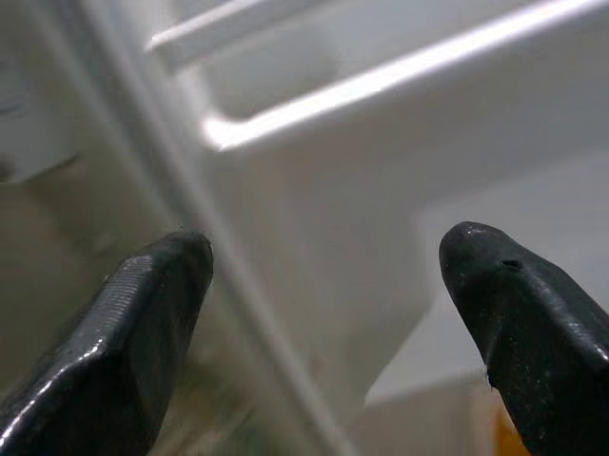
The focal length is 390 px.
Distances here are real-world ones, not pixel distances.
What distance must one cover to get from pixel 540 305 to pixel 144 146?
214 mm

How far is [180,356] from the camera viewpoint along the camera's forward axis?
0.08 metres

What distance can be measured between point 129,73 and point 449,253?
0.624ft

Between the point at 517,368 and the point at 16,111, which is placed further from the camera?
the point at 16,111

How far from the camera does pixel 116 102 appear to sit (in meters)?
0.21

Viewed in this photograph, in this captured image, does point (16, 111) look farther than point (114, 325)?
Yes

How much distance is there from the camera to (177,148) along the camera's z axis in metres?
0.22

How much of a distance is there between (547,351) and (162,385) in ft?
0.22

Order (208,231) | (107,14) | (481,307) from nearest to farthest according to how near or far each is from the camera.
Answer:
(481,307) < (107,14) < (208,231)

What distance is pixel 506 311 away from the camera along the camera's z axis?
7.4 centimetres

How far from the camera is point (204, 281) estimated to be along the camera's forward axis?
3.79 inches

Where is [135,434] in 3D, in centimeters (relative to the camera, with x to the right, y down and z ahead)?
(-2.9, 3.5, 6.5)

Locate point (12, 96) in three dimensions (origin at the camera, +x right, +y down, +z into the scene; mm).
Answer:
(-207, -92, 271)

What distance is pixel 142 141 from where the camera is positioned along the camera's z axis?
220 mm

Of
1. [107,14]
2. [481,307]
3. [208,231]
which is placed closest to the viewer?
[481,307]

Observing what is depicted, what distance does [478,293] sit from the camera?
0.08 m

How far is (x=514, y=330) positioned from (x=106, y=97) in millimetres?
231

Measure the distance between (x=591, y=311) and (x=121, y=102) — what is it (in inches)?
8.79

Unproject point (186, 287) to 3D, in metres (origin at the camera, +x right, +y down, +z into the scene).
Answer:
(-0.026, 0.013, 0.082)

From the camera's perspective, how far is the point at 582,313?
0.06 meters

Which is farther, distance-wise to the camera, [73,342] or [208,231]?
[208,231]

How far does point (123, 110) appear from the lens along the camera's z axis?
21.4 cm

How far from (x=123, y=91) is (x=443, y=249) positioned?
0.611 ft
